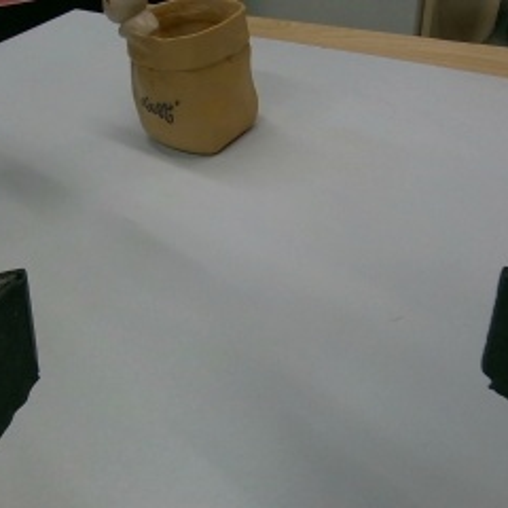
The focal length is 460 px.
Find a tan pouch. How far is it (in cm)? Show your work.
Location: (191, 68)
Edges: (134, 84), (249, 69)
Apparent size = √((249 − 134)² + (84 − 69)²) = 116 px
Real size ≈ 7.3 cm
Depth = focal length × real size ÷ apparent size = 460 × 7.3 ÷ 116 = 28.9 cm
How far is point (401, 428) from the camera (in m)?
0.155
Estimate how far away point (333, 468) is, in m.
0.150
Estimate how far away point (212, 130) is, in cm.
29.0
